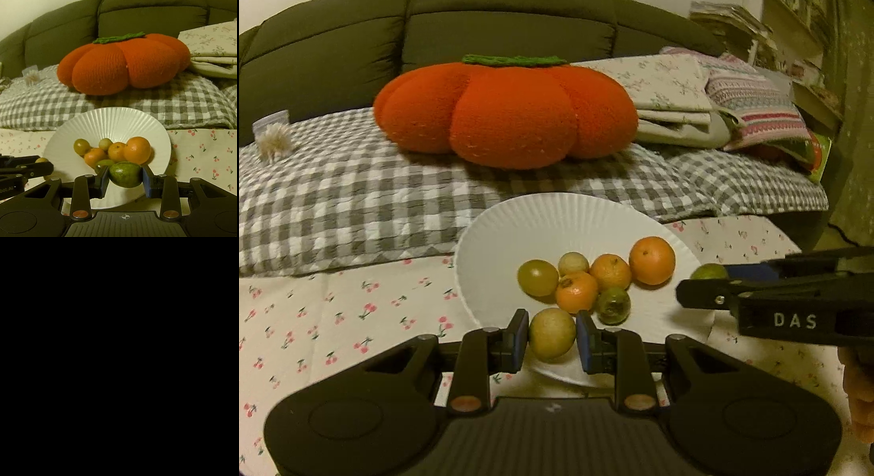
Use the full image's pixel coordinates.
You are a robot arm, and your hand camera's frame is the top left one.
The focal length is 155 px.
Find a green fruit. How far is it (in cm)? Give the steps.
Location: (126, 174)
Opposite edges: (126, 161), (126, 188)
Size in pixels = 188 - 161 = 27 px
Actual size ≈ 2.2 cm
Distance from the camera = focal length × actual size / size in pixels = 155 × 2.2 / 27 = 12.6 cm
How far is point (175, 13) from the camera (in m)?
0.544
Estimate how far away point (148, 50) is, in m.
0.275
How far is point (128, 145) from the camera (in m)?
0.219
